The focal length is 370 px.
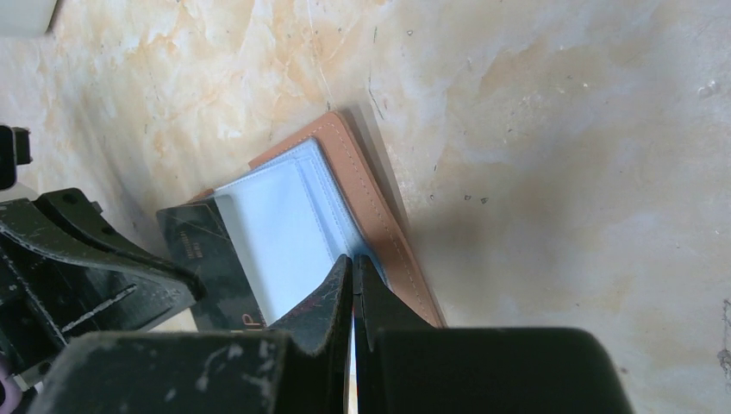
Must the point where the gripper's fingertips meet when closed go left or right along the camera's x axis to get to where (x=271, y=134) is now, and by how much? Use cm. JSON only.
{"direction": "left", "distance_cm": 3.8}

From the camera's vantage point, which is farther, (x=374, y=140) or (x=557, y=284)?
(x=374, y=140)

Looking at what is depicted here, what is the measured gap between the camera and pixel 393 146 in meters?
0.134

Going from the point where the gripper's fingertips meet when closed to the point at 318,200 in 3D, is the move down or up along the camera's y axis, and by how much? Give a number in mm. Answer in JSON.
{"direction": "up", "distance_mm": 24}

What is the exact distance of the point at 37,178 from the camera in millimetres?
360

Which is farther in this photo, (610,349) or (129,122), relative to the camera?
(129,122)

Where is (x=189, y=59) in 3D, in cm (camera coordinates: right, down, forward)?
(-8.8, -7.4, 18.4)

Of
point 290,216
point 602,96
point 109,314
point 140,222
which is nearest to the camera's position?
point 602,96

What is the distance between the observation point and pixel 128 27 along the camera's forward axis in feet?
0.675

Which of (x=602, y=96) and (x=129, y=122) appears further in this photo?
(x=129, y=122)

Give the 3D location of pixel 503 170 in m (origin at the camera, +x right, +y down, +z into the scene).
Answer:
(0.043, -0.012, 0.115)

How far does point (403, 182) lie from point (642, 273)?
0.077m

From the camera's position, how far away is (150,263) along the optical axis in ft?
0.658

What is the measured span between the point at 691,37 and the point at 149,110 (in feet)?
0.793

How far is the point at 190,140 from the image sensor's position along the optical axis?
0.663 feet

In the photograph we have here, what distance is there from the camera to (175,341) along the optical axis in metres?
0.033

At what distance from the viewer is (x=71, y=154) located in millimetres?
299

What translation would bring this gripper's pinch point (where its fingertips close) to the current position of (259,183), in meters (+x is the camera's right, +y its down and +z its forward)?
(-0.044, -0.032, 0.019)

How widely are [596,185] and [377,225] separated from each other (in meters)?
0.073

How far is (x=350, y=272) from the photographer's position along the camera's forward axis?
127mm

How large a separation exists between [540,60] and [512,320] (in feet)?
0.273

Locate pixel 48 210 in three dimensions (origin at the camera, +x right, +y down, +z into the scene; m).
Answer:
(-0.187, 0.000, 0.217)

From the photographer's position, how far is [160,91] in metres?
0.205

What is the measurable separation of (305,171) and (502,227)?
7.9 cm

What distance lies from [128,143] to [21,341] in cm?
12.5

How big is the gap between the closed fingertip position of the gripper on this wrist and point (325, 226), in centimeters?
1.9

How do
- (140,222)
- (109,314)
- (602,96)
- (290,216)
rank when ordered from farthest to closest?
(140,222)
(109,314)
(290,216)
(602,96)
